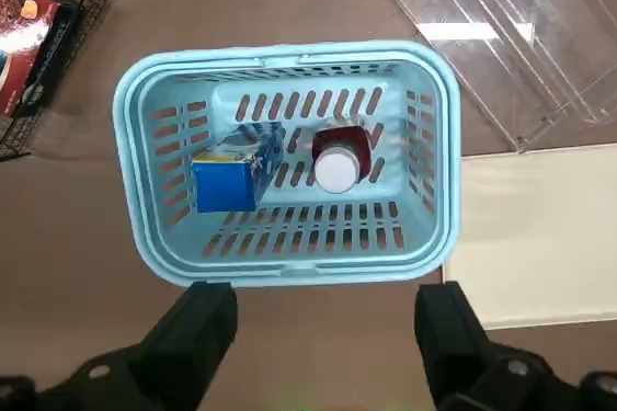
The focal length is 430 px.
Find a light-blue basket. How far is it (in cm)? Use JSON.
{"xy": [388, 230], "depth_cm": 48.6}
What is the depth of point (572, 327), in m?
0.630
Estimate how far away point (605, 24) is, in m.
0.537
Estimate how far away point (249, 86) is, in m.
0.557
